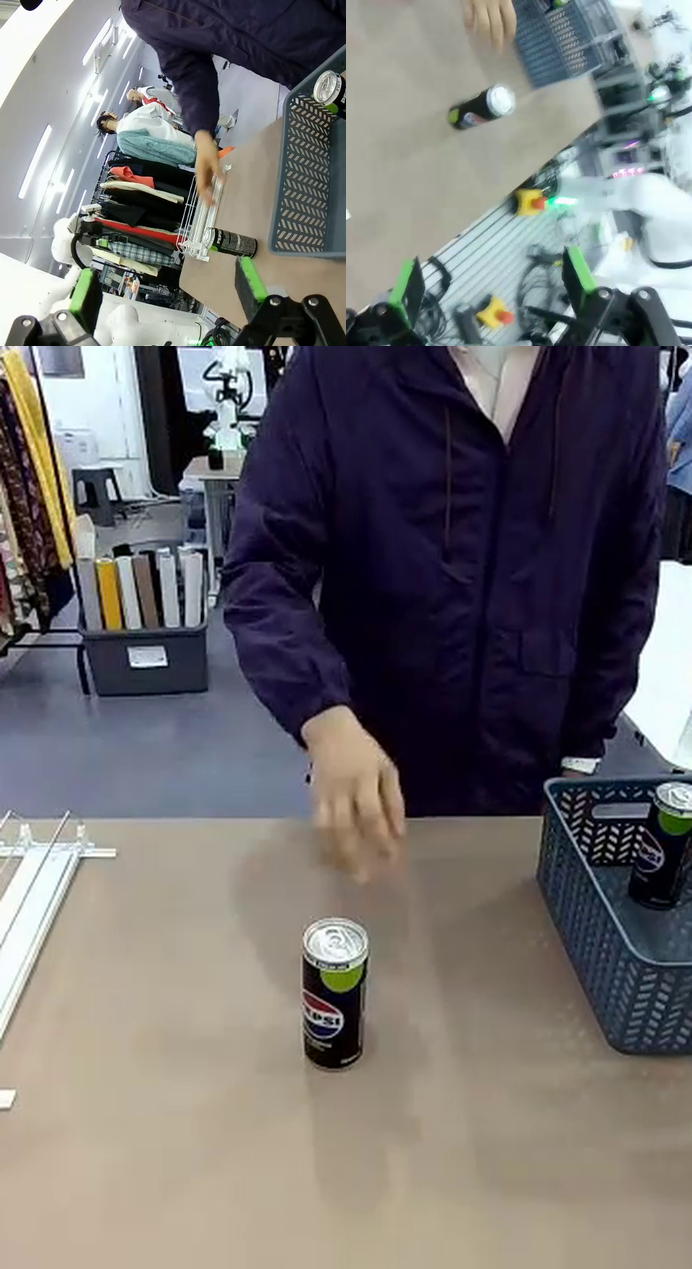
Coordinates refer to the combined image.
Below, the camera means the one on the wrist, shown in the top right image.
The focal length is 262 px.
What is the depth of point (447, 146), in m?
0.518
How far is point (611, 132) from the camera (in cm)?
260.8
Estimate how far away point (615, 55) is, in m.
3.034
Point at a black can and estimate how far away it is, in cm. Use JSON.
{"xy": [481, 110], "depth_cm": 44.5}
